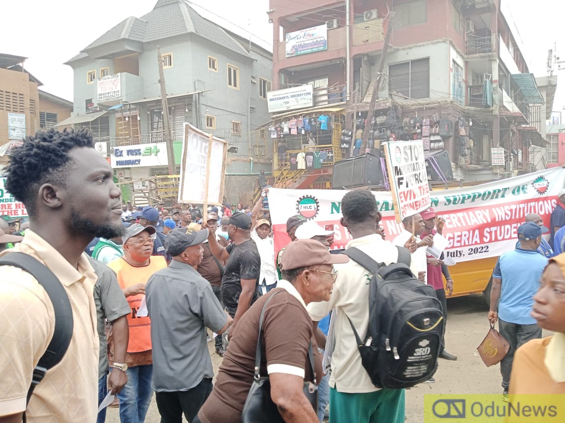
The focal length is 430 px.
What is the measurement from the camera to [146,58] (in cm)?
3069

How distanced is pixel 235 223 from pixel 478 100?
25.3m

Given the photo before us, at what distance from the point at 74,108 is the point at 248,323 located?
36749mm

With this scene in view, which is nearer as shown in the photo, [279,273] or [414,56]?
[279,273]

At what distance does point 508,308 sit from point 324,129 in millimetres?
23050

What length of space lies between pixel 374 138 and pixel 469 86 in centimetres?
755

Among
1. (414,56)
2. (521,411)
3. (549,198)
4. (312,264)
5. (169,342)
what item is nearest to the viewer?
(521,411)

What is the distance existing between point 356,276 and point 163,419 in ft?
6.43

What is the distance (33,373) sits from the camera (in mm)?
1203

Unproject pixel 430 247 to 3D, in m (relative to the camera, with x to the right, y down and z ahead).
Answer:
(1.95, 0.48, 5.65)

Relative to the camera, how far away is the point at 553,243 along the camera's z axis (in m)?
7.68

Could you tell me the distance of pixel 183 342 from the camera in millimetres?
3146

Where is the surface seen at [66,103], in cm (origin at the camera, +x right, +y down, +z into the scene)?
(-1885, -950, 3756)

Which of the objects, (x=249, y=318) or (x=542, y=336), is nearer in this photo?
(x=249, y=318)

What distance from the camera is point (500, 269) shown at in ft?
15.0

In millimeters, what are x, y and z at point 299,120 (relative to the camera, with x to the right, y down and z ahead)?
(1100, -5750, 27141)

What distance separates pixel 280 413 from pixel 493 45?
93.9 feet

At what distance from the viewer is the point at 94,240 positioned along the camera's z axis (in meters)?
5.40

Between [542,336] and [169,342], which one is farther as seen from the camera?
[542,336]

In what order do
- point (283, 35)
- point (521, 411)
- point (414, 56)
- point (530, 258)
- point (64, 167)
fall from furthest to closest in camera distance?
point (283, 35), point (414, 56), point (530, 258), point (521, 411), point (64, 167)

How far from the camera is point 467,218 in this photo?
23.4 ft

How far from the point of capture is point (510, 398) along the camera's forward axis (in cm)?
186

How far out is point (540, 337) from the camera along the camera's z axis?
456 centimetres
